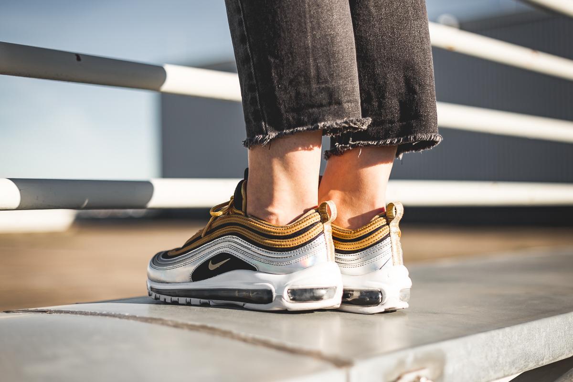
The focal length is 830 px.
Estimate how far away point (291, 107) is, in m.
0.85
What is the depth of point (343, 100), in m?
0.85
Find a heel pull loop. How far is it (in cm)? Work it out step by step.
Pixel: (395, 230)
Edges: (393, 203), (397, 264)
Size in the image = √((397 - 393)² + (264 - 203)²) = 61 px
Physical size ≈ 7.0 cm
Depth = focal length · physical size / size in the image = 830 · 7.0 / 61 = 95.2 cm
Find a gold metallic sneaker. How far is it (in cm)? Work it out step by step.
Pixel: (252, 261)
Edges: (147, 269), (333, 256)
Size in the image = √((333 - 147)² + (269 - 256)²) = 186 px
Physical size ≈ 20.5 cm
Depth = focal length · physical size / size in the image = 830 · 20.5 / 186 = 91.5 cm
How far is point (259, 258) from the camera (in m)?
0.92
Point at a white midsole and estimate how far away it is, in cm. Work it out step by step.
Pixel: (266, 281)
Edges: (147, 286), (340, 277)
Size in the image = √((340 - 147)² + (286 - 277)²) = 193 px
Physical size ≈ 20.8 cm
Depth = focal length · physical size / size in the image = 830 · 20.8 / 193 = 89.5 cm
